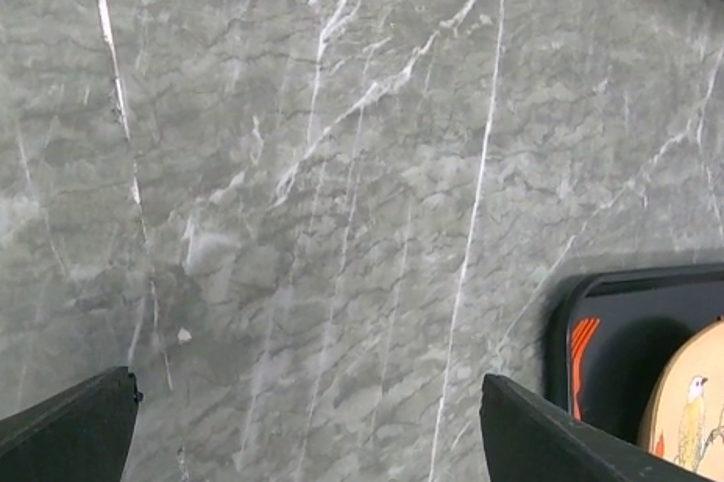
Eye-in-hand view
**Question:** Would a move to the left bring the gripper in line with the bird drawing? Return a boolean.
**Answer:** false

**Question:** In the direction the gripper is pointing, how far off is the bird drawing? In mm, please. Tell me briefly.
**Answer:** Estimated 136 mm.

